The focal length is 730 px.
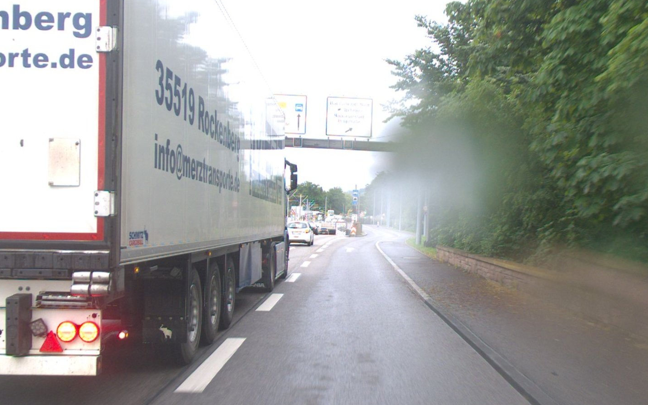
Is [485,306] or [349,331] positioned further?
[485,306]

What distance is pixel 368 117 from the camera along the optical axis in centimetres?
4170

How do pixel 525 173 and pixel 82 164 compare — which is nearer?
pixel 82 164

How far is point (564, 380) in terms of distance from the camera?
6.80 m

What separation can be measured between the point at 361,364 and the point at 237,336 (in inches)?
92.6

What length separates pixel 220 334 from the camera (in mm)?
9704

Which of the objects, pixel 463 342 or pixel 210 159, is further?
pixel 463 342

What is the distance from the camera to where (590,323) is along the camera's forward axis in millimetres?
10401

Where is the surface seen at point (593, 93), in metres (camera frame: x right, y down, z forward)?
(4.50, -1.74, 12.09)

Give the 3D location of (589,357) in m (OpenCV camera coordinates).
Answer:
(2.91, 1.62, 7.89)

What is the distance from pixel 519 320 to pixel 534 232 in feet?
28.8

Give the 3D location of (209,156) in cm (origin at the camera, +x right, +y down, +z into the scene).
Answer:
(-124, -47, 806)

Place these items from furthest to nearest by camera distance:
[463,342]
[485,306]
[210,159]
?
[485,306] → [463,342] → [210,159]

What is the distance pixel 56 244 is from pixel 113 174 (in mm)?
541

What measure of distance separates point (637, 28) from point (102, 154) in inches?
299

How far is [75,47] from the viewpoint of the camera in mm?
4223

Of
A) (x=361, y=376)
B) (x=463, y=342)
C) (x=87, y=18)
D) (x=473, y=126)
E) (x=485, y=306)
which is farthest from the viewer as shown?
(x=473, y=126)

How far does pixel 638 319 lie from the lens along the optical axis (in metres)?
9.08

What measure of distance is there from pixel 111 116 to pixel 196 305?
11.7ft

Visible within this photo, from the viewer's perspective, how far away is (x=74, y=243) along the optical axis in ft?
14.0

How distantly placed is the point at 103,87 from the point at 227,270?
5746 millimetres

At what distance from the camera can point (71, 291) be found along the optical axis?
418 centimetres

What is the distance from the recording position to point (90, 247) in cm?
434
